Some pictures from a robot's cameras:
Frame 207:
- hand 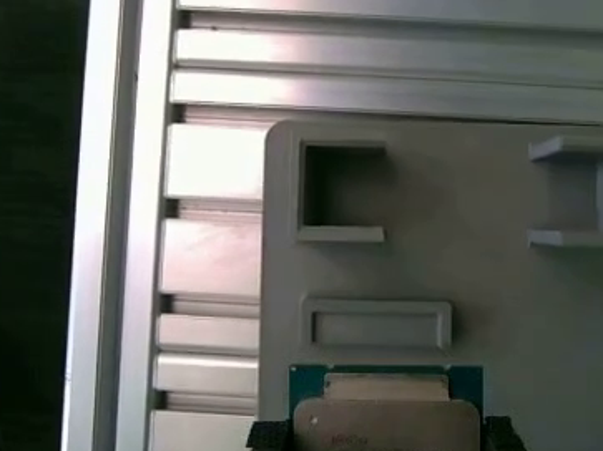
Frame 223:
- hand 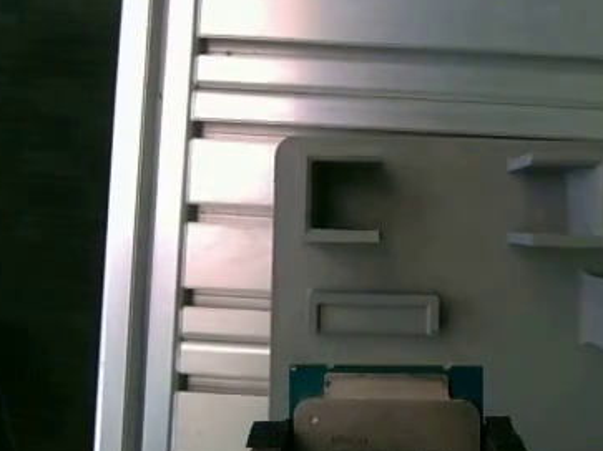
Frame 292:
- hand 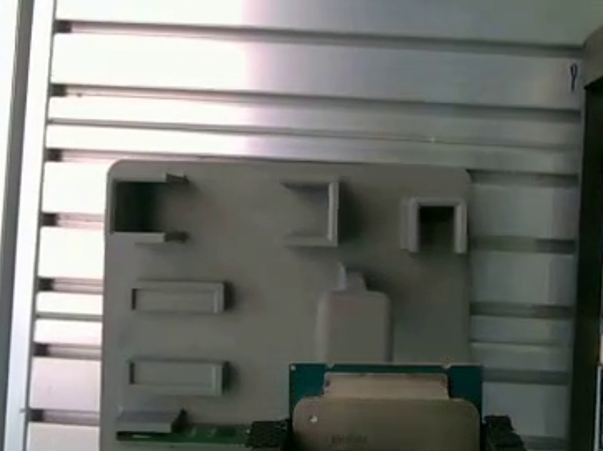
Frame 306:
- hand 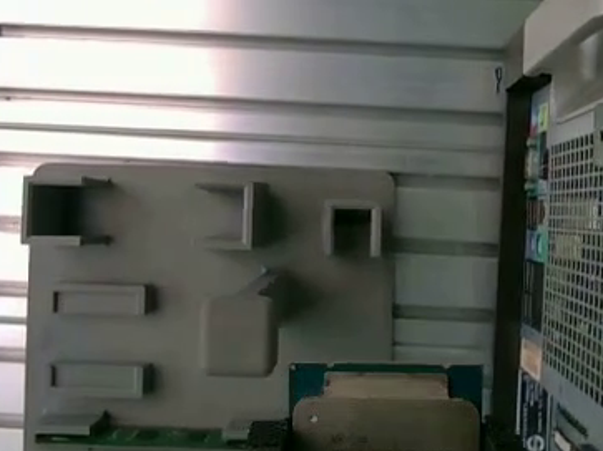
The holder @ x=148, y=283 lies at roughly 15.8 inches from the camera.
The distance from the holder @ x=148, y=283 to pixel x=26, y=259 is 3.2 inches.
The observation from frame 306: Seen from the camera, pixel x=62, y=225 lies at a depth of 15.7 inches.
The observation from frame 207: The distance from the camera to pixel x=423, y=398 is 6.0 inches.
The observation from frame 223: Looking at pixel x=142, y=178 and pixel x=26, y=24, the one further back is pixel x=26, y=24.
